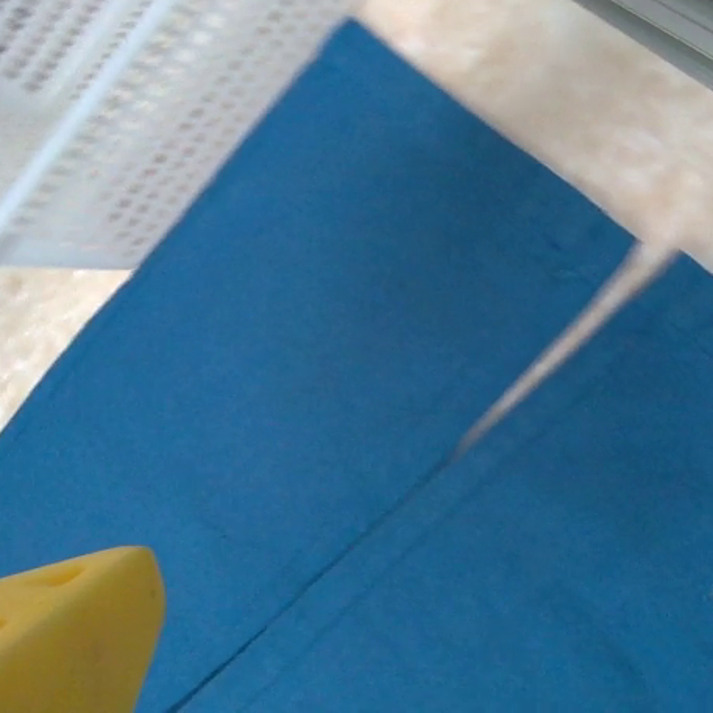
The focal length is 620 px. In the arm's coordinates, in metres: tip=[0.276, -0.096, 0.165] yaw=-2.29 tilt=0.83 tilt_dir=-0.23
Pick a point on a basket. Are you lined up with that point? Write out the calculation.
Basket: pixel (114, 105)
Going straight down, the gripper lands at: (632, 533)
Gap right in the image ≈ -0.193 m
Gap up in the image ≈ 0.184 m
Image right, in the arm's axes = (cos(yaw), sin(yaw)) = (cos(-2.29), sin(-2.29)) = (-0.659, -0.752)
Image up, in the arm's axes = (-sin(yaw), cos(yaw)) = (0.752, -0.659)
Move = gap right × image right + gap up × image up = -0.193 × (-0.659, -0.752) + 0.184 × (0.752, -0.659) = (0.266, 0.024) m
Target = tip + move = (0.276, -0.096) + (0.266, 0.024) = (0.542, -0.072) m
Length of the move = √(0.266² + 0.024²) = 0.267 m
Lined up (within 0.02 m)? 0.267 ≥ 0.02, so no
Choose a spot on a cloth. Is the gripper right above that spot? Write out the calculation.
Cloth: pixel (411, 432)
Going straight down, the gripper lands at: (632, 533)
Gap right in the image ≈ -0.093 m
Gap up in the image ≈ 0.042 m
Image right, in the arm's axes = (cos(yaw), sin(yaw)) = (cos(-2.29), sin(-2.29)) = (-0.659, -0.752)
Image up, in the arm's axes = (-sin(yaw), cos(yaw)) = (0.752, -0.659)
Move = gap right × image right + gap up × image up = -0.093 × (-0.659, -0.752) + 0.042 × (0.752, -0.659) = (0.093, 0.042) m
Target = tip + move = (0.276, -0.096) + (0.093, 0.042) = (0.369, -0.054) m
Length of the move = √(0.093² + 0.042²) = 0.102 m
Lined up (within 0.02 m)? 0.102 ≥ 0.02, so no
